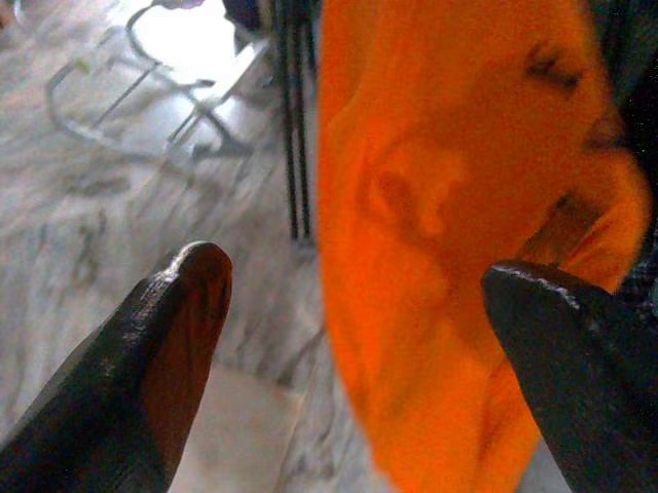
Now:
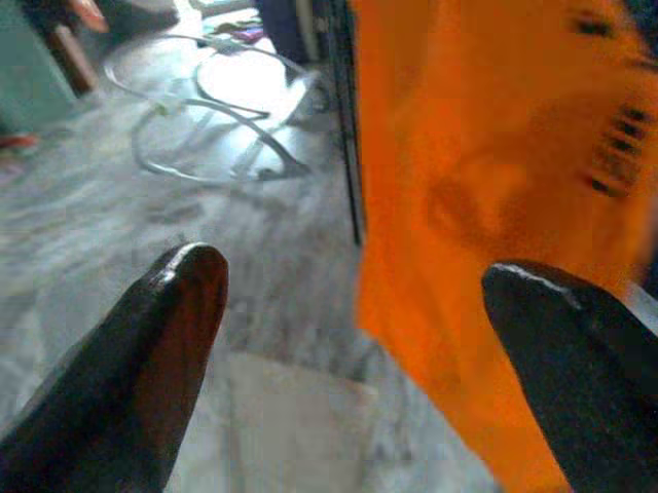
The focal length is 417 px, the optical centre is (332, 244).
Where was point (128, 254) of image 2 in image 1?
[37, 228]
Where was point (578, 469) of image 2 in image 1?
on the gripper
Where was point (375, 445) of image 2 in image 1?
[297, 456]
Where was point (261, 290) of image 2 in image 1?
hidden
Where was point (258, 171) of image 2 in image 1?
[194, 145]
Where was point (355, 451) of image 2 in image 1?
[275, 462]
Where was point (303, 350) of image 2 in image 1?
[230, 350]
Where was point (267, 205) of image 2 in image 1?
[202, 186]
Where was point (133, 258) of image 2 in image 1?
[43, 233]
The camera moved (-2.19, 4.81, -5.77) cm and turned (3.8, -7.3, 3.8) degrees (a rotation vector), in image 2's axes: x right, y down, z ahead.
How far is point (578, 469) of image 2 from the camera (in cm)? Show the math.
Same point in image 1: it moves with the camera, so can't triangulate
Depth by eye ≈ 6.7 cm
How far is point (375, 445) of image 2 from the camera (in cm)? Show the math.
Same point in image 1: (297, 456)
Lens distortion: small
Corrected for the turn = (297, 456) rotated by (-3.8, 7.3, -3.8) degrees = (365, 492)
Shift in y = 492 - 445 = 47 px
Pixels from centre = 492 - 244 = 248 px
Depth = (focal length × move down - pixels from centre × move ahead) / shift = (417 × 4.81 - 248 × (-5.77)) / 47 = (2005.77 - (-1430.96)) / 47 = 3436.73 / 47 = 73.1 cm
